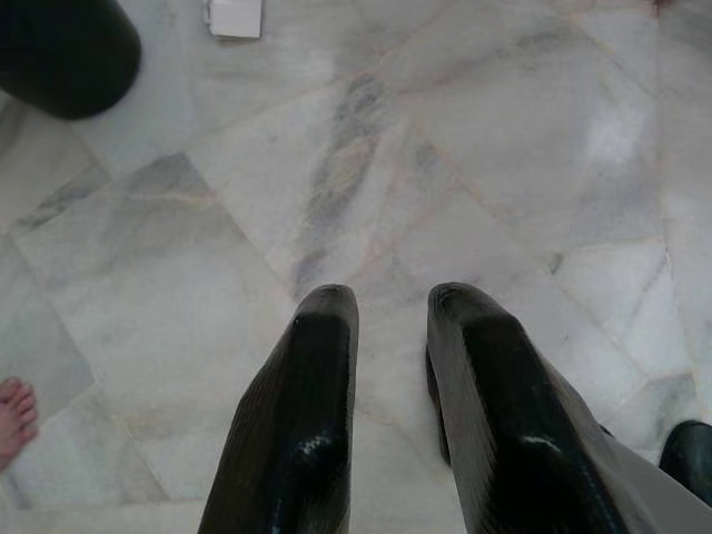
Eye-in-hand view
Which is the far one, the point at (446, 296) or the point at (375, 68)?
The point at (375, 68)
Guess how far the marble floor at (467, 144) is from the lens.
Roughly 72 cm
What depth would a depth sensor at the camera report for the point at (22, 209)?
Roughly 82 cm
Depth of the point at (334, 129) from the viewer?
Roughly 75 cm
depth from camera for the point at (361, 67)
Roughly 76 cm
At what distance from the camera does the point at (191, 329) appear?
Roughly 72 cm
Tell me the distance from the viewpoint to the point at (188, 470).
Roughly 69 cm
